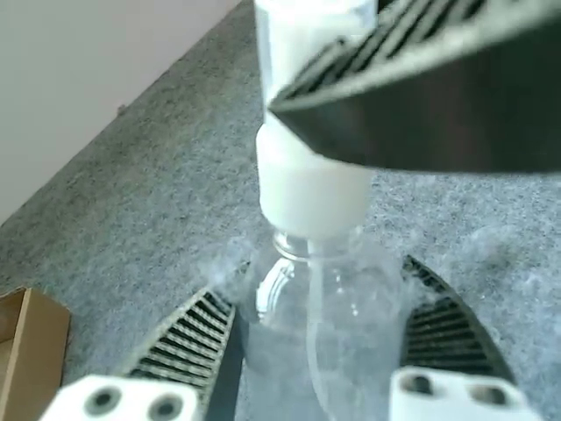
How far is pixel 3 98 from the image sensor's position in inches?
15.07

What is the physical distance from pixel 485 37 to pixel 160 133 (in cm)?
40.0

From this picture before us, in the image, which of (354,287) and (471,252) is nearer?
(354,287)

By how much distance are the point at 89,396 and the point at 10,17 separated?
0.42m

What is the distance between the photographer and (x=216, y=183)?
333mm

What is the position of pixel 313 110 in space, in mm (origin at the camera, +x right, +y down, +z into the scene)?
(5, -15, 59)

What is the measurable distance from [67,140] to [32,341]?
255mm

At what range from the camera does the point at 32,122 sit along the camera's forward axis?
16.07 inches

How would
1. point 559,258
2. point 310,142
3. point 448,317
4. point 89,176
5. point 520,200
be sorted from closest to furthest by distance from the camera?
point 310,142, point 448,317, point 559,258, point 520,200, point 89,176

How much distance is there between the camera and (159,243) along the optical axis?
31.4 cm

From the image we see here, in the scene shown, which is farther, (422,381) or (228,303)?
(228,303)

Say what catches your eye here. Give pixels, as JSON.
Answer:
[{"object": "clear plastic bottle", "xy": [324, 351]}]

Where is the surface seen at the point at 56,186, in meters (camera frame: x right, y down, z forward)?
(-0.236, -0.025, 0.419)

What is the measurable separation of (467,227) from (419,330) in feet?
0.54

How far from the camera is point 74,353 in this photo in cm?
27.8

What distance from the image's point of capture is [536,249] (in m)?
0.21

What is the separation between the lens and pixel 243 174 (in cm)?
32.8

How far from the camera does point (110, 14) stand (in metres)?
0.43
